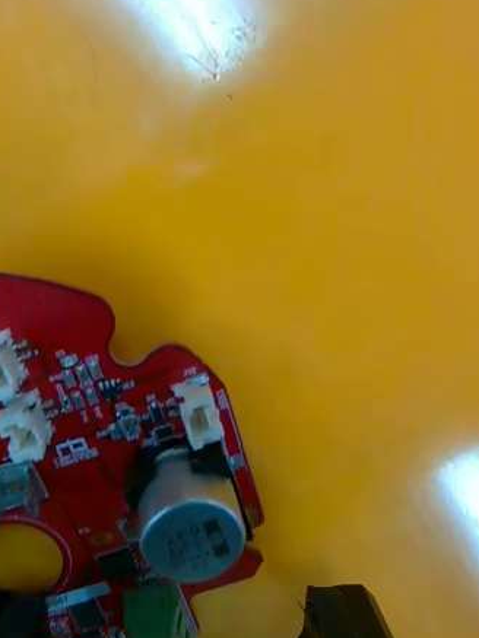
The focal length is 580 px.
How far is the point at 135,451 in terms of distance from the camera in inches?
3.71

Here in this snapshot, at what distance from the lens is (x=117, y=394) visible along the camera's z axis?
0.091 metres

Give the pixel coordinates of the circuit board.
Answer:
[38,454]

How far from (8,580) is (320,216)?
8.7 cm

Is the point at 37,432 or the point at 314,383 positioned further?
the point at 314,383

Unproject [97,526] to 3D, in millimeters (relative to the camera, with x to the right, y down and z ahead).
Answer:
(-25, 37, 99)

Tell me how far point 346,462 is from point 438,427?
0.019m

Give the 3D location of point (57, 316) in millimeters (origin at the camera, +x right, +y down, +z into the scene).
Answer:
(-27, 0, 85)

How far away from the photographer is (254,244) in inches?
3.99

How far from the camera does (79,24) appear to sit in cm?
9.0

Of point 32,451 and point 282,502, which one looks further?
point 282,502

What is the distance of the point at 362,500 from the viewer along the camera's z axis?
0.377 ft

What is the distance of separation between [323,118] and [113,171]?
0.119 feet

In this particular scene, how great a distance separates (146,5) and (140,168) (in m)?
0.025

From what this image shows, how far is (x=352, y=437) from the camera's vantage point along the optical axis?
11.2 centimetres

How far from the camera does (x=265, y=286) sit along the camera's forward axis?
10.3 centimetres

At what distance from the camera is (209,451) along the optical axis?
0.092 m
